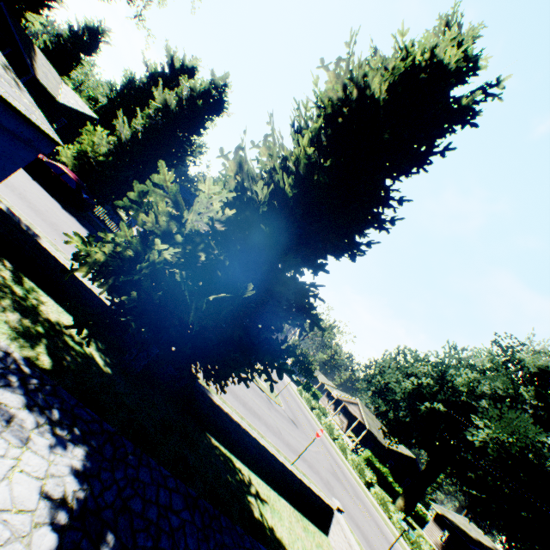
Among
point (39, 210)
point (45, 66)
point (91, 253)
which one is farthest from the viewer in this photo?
point (45, 66)

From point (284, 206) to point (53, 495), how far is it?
713 centimetres

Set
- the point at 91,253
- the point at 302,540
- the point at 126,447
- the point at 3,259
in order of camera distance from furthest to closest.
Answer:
the point at 302,540 > the point at 3,259 > the point at 91,253 > the point at 126,447

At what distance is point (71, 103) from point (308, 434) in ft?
142

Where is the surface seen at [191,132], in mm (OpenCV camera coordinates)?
(-7255, -12316, 23812)

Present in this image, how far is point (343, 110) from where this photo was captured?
9.15m

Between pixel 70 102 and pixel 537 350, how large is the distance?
190 ft

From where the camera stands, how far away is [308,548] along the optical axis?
348 inches

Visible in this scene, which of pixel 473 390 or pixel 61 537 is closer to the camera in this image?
pixel 61 537

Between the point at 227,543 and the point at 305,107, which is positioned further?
the point at 305,107

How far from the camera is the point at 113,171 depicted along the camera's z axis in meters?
20.8

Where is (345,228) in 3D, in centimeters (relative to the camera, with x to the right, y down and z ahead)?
(188, -124, 729)

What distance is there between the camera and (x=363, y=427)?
4891cm

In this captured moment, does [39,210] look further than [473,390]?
No

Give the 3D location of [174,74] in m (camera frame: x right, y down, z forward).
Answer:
(-15.97, -31.74, 43.50)

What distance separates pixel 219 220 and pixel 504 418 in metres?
28.8

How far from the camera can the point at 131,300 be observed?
600 centimetres

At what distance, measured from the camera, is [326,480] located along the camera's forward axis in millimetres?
17141

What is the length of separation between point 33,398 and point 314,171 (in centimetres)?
778

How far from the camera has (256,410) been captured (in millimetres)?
16750

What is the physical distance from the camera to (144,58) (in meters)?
42.2

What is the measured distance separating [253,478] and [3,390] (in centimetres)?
803

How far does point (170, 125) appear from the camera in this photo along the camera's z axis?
22016mm
